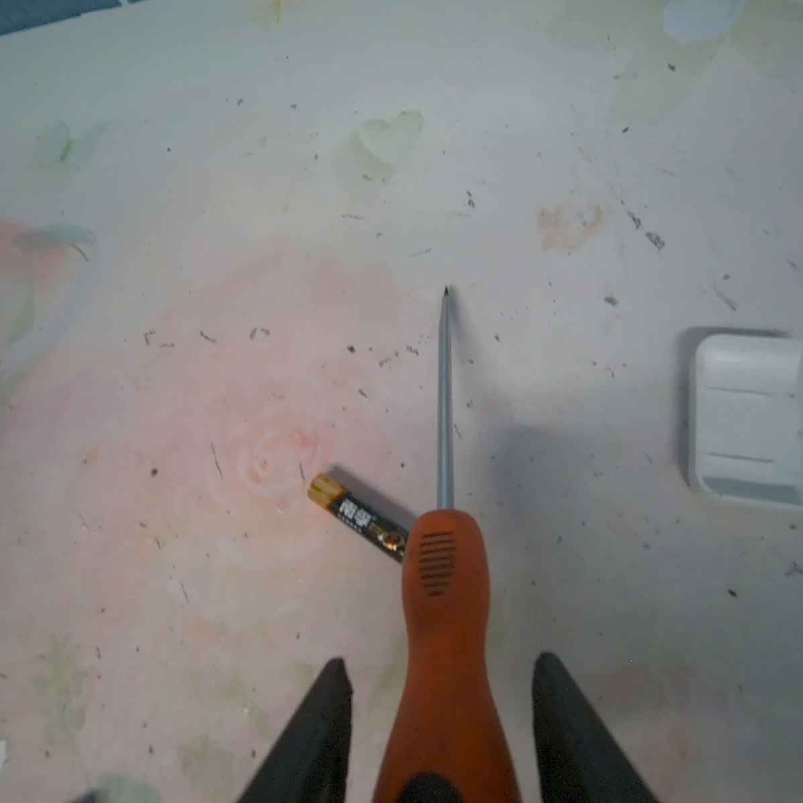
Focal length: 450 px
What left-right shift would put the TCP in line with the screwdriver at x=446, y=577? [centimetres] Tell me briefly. Close to 0.4 cm right.
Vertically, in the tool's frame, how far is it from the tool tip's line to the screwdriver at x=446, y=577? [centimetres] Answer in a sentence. That's 0.8 cm up, gripper frame.
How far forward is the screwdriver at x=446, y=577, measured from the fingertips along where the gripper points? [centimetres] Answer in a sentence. It's 1.9 cm.
